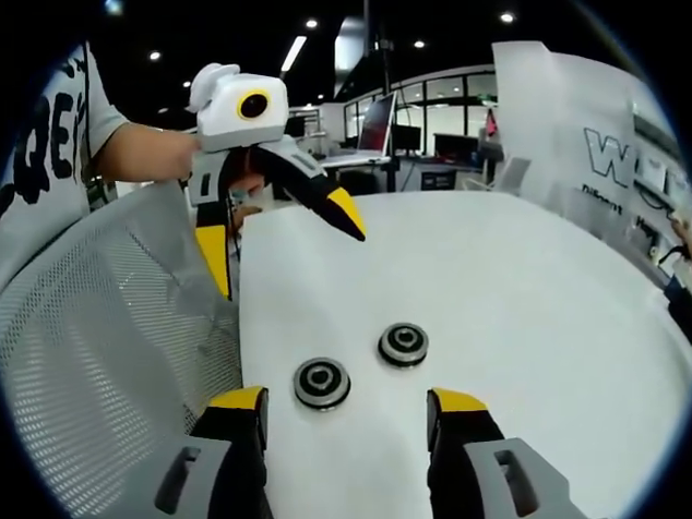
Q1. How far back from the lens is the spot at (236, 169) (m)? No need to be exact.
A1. 0.19 m

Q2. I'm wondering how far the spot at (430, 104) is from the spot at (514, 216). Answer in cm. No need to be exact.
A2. 377 cm

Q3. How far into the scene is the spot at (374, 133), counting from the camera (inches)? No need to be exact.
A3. 29 in

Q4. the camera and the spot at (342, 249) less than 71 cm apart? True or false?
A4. true

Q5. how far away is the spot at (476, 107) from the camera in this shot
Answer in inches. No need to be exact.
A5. 97 in

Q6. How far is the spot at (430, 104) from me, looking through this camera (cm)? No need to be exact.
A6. 317 cm

